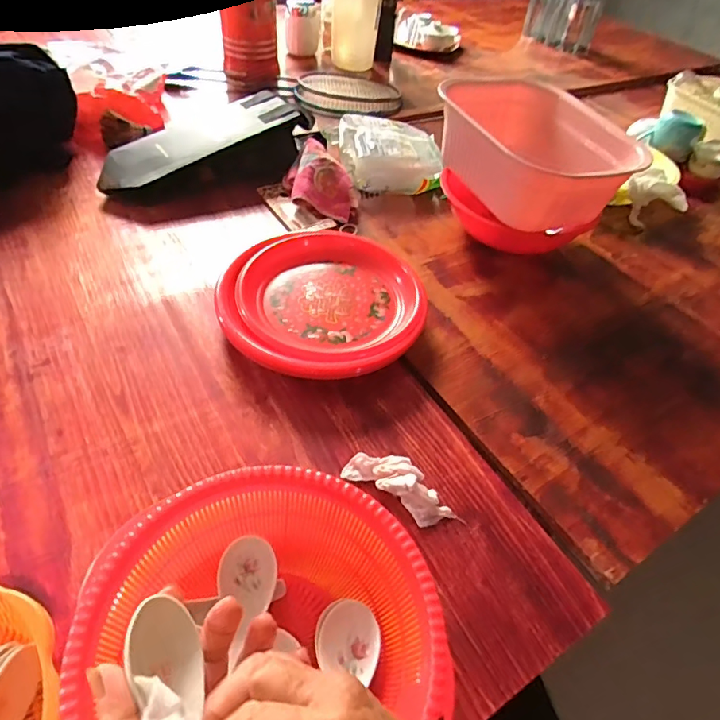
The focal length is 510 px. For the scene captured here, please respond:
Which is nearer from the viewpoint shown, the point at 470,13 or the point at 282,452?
the point at 282,452

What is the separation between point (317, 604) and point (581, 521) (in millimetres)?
278

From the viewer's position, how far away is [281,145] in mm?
903

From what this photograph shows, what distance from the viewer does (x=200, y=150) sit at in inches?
32.36

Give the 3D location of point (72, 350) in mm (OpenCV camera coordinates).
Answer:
(-335, -11, 590)

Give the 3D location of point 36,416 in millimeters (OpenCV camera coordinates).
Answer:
(-338, 58, 529)

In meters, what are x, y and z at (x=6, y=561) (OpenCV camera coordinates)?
(-0.302, 0.172, 0.433)

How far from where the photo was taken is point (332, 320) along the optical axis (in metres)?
0.629

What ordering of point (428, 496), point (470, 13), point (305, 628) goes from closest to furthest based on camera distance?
point (305, 628) < point (428, 496) < point (470, 13)

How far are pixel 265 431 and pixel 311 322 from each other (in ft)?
0.511

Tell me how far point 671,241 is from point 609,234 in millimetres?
112

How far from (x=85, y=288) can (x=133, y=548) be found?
1.405 ft

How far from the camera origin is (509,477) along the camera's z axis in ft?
1.759

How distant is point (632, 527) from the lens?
1.656 ft

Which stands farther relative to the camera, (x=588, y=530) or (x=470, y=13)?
(x=470, y=13)

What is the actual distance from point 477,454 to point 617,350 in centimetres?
24.6

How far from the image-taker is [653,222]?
0.939 m

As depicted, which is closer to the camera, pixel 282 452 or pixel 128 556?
pixel 128 556

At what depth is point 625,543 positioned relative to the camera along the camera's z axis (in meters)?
0.497

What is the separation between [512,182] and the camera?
68.4cm

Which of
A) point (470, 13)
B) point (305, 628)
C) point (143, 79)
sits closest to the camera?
point (305, 628)

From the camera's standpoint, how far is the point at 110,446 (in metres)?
0.514

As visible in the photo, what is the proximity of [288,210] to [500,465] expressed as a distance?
0.517 meters
